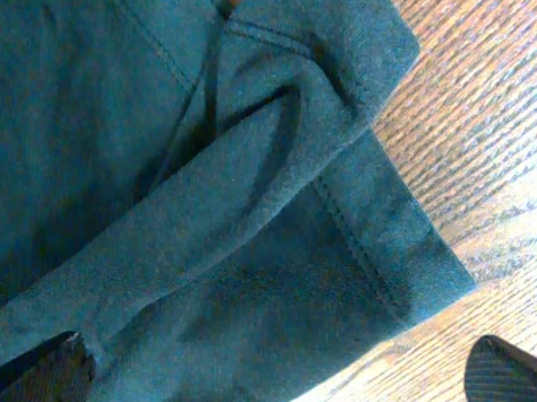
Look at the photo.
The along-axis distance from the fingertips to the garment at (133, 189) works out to 71 millimeters.
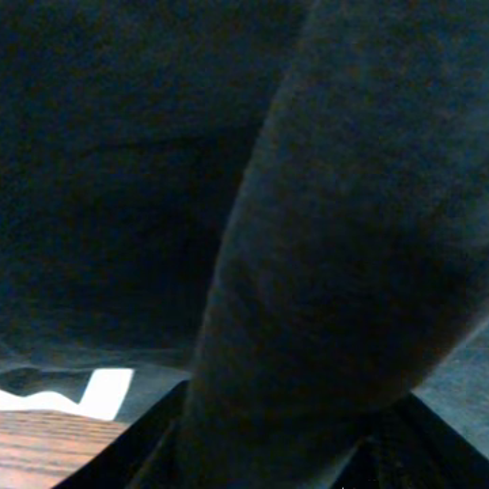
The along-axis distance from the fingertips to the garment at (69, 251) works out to 27 millimeters.
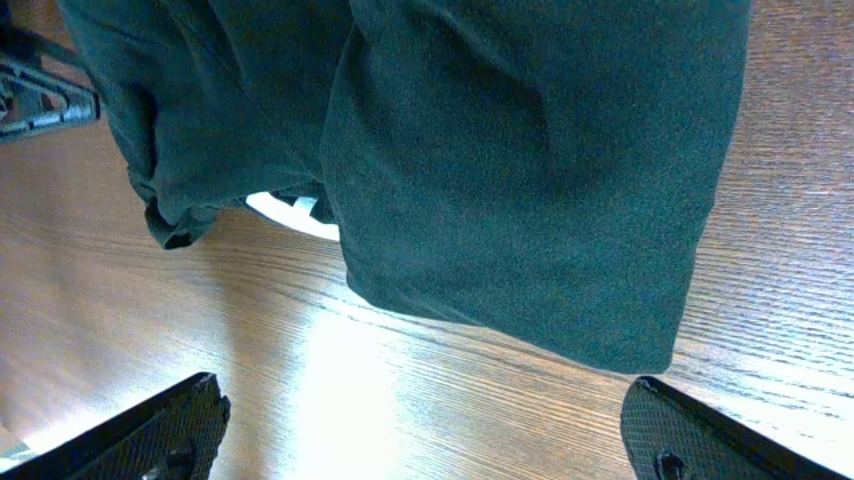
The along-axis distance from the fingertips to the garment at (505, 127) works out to 86 millimeters.
